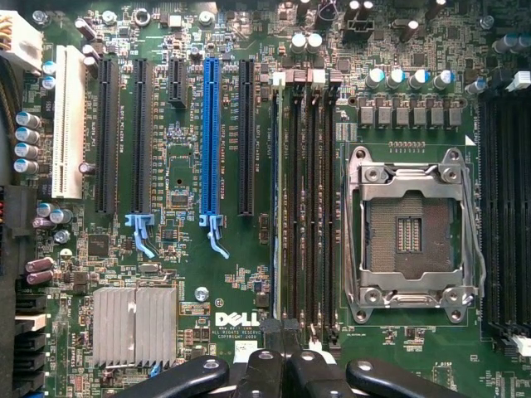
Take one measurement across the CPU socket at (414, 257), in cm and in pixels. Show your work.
Actual size ≈ 8.4 cm
Edge pixels: (414, 163), (414, 308)
Apparent size = 308 − 163 = 145 px
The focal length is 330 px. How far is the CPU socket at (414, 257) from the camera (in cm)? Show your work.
Depth = focal length × actual size ÷ apparent size = 330 × 8.4 ÷ 145 = 19.1 cm
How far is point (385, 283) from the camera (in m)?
0.19
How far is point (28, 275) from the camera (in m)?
0.18
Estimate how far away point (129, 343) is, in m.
0.18
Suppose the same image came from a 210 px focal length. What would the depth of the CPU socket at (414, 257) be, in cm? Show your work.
Depth = focal length × actual size ÷ apparent size = 210 × 8.4 ÷ 145 = 12.2 cm
